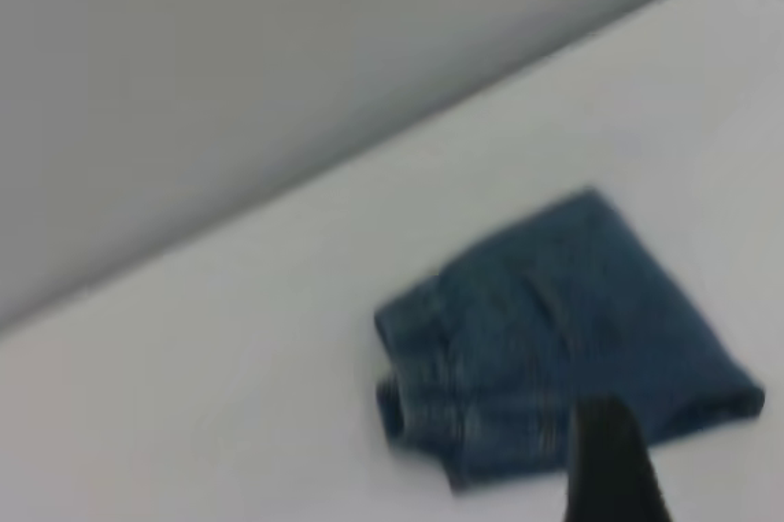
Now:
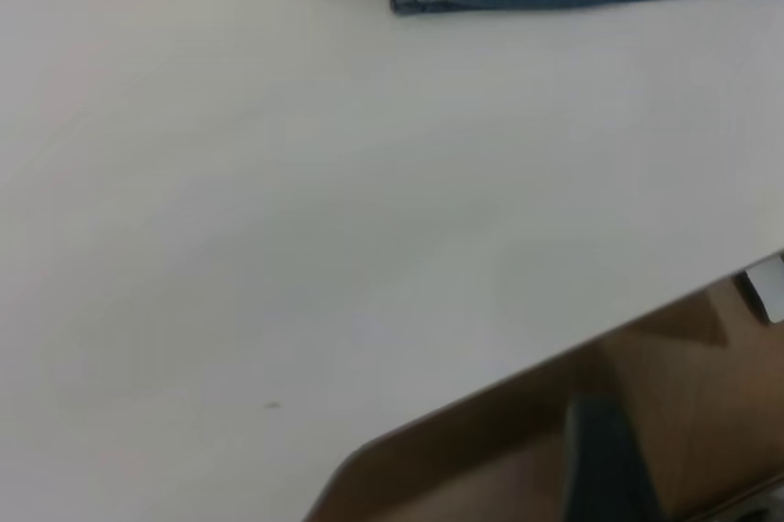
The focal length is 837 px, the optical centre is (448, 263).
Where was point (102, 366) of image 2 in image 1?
out of view
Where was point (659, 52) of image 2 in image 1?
hidden
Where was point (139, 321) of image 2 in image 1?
out of view
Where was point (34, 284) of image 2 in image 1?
out of view
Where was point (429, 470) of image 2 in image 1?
out of view
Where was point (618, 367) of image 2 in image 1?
out of view
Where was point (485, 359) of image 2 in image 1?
out of view
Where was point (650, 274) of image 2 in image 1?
out of view
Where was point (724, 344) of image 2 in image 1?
out of view
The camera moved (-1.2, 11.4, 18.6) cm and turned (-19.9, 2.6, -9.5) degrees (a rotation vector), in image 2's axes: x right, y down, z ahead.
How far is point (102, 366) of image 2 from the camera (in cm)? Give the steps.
Same point in image 1: out of view, so can't triangulate
Estimated depth: about 40.1 cm
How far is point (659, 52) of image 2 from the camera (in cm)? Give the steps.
Same point in image 1: hidden, so can't triangulate
Estimated depth: about 48.5 cm
